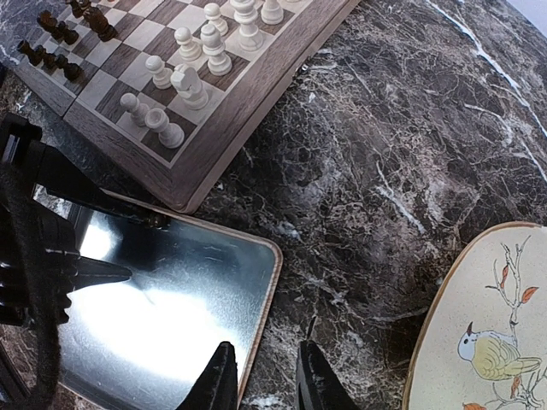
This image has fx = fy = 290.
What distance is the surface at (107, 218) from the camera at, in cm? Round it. 20 centimeters
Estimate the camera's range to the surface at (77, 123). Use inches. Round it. 8 inches
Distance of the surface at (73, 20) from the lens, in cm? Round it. 23 centimeters
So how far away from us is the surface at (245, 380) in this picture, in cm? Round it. 18 centimeters
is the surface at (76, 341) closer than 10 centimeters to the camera no
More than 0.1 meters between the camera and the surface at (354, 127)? yes
